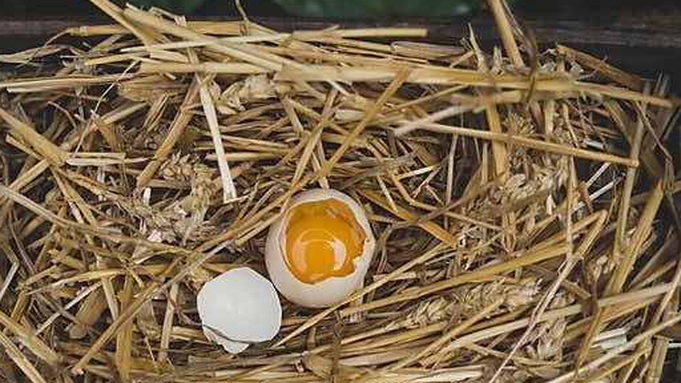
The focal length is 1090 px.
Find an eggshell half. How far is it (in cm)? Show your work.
Position in the image: (326, 285)
Opposite edges: (301, 305), (338, 190)
Size in the image = √((338 - 301)² + (305 - 190)²) = 121 px
Physical size ≈ 4.7 cm
Distance from the camera = focal length × physical size / size in the image = 1090 × 4.7 / 121 = 42.3 cm
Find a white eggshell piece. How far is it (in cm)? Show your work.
Position in the image: (238, 309)
Opposite edges: (197, 301), (279, 318)
Size in the image = √((279 - 197)² + (318 - 301)²) = 84 px
Physical size ≈ 3.3 cm
Distance from the camera = focal length × physical size / size in the image = 1090 × 3.3 / 84 = 42.8 cm
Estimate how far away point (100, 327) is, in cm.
46.2
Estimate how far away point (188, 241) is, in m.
0.448
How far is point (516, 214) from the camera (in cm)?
44.1
